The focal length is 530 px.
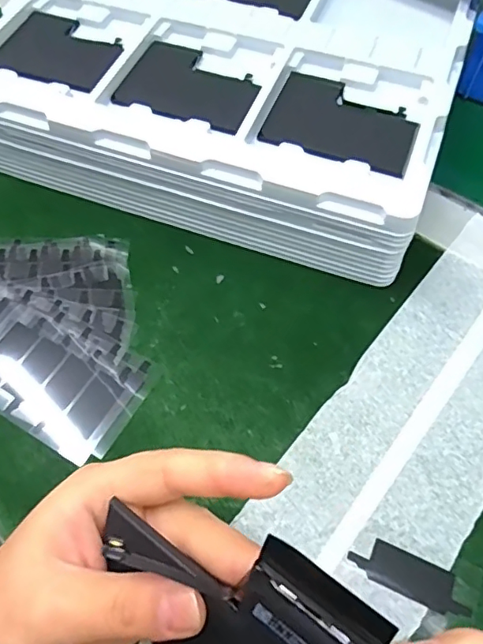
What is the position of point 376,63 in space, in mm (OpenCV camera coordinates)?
(87, -167, 342)

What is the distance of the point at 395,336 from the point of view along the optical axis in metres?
0.31

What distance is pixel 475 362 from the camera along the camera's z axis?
0.31m

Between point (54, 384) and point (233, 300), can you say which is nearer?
point (54, 384)

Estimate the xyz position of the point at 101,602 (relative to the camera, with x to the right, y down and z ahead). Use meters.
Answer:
(-0.043, 0.086, 0.163)

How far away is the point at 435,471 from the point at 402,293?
107mm

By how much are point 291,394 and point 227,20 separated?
0.856 feet

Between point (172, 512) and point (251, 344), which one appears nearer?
point (172, 512)

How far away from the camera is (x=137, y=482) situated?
6.95 inches

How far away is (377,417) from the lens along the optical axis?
290mm

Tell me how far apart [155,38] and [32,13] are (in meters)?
0.10

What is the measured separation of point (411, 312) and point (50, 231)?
0.24 metres

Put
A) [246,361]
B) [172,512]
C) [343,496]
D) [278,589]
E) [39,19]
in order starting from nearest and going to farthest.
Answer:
[278,589] < [172,512] < [343,496] < [246,361] < [39,19]

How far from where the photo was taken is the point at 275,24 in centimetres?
36.2

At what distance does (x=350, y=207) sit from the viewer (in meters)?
0.29

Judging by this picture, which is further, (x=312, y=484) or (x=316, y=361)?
(x=316, y=361)

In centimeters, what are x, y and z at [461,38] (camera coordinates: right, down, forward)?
(14.4, -18.7, 35.0)

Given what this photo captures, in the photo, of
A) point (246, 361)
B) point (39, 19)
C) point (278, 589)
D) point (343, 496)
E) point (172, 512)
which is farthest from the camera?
point (39, 19)

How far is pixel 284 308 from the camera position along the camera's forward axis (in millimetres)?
323

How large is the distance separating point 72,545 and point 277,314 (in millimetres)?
182

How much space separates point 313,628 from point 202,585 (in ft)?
0.12

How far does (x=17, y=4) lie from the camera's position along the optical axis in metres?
0.37

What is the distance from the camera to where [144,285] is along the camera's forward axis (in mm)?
329
